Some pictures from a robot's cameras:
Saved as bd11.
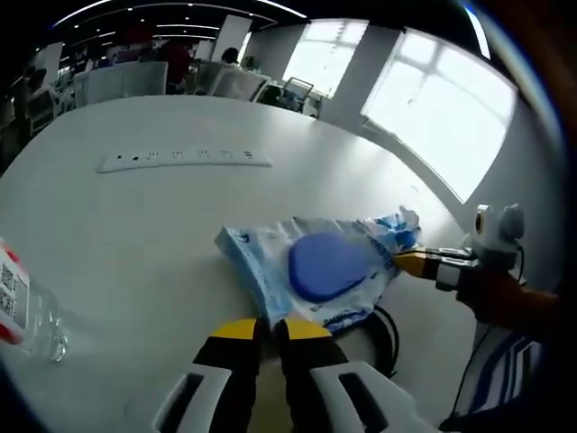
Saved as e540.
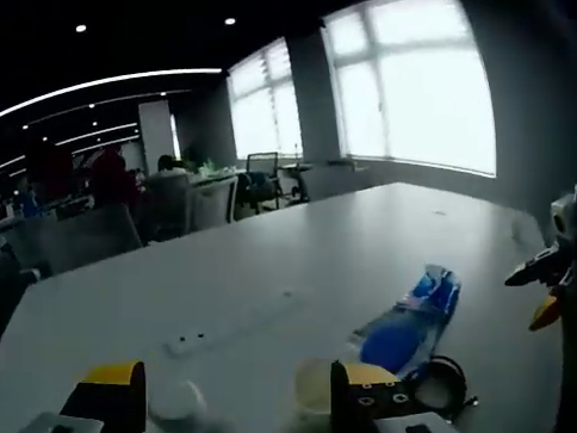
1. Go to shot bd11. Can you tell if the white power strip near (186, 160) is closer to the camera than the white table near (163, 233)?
no
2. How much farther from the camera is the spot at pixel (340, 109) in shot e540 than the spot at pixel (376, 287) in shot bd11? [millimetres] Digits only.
2790
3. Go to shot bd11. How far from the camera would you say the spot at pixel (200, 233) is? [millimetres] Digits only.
195
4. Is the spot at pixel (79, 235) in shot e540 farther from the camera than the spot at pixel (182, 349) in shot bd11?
yes
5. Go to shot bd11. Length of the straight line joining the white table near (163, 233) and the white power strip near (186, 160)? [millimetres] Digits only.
151
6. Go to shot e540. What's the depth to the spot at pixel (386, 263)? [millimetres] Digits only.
582
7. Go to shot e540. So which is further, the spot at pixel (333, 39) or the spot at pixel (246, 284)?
spot at pixel (333, 39)
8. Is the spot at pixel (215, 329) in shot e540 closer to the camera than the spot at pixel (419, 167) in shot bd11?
yes
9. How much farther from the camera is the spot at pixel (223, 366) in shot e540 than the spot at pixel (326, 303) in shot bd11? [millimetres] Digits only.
179
